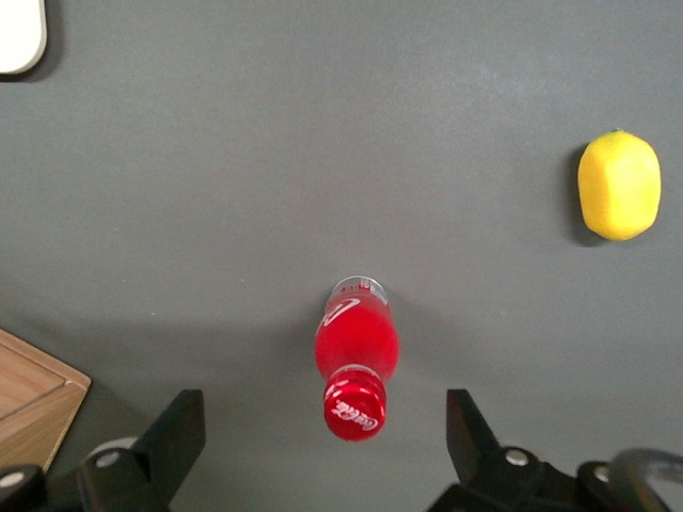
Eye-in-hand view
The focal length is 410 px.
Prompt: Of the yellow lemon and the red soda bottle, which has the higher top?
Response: red soda bottle

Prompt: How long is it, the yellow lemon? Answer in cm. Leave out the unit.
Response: 8.2

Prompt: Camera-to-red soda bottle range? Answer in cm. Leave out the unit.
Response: 21.6

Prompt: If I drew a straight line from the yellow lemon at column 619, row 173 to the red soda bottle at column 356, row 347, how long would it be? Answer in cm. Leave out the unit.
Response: 23.5

